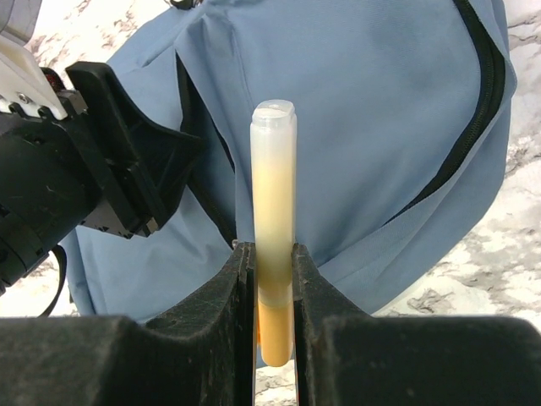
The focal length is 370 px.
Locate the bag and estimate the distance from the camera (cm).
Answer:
(368, 101), 27.7 cm

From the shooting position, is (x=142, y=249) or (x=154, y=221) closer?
(x=154, y=221)

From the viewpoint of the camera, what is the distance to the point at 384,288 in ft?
0.887

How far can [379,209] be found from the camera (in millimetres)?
275

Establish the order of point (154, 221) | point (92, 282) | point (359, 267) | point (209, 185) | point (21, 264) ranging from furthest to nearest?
point (92, 282), point (209, 185), point (359, 267), point (154, 221), point (21, 264)

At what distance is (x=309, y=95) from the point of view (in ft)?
0.975

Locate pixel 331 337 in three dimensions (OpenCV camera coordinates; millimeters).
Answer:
(6, 12, 33)

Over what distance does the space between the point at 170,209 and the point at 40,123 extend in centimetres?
8.8

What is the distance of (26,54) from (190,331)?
0.153 m

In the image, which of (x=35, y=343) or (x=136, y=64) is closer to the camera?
(x=35, y=343)

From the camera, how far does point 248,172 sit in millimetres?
291

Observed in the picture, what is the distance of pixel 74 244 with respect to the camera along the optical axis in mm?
376

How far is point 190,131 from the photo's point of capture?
10.95 inches

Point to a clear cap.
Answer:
(274, 113)

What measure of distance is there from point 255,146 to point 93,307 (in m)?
0.314

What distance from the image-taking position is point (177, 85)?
0.961ft

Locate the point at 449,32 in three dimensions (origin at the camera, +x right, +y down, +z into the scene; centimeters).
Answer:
(11.8, -11.2, 23.4)

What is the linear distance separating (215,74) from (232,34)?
0.163ft

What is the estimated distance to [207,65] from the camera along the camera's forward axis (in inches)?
12.00
